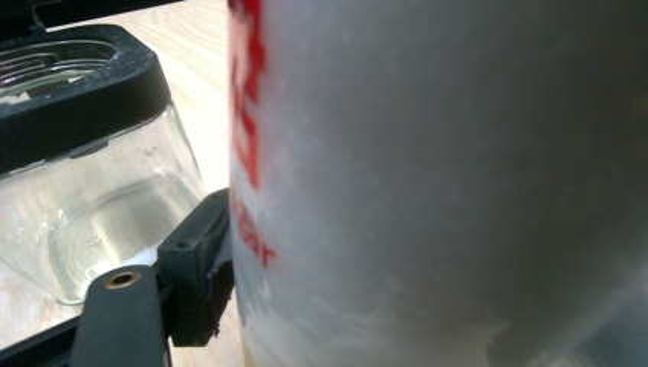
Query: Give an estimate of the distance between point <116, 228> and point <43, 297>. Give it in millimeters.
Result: 47
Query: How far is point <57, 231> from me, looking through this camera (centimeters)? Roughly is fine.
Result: 12
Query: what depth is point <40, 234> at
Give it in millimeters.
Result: 116
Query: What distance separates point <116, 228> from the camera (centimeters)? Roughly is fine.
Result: 13
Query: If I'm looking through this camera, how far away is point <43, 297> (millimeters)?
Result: 138
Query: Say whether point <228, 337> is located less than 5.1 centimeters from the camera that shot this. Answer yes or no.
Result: no
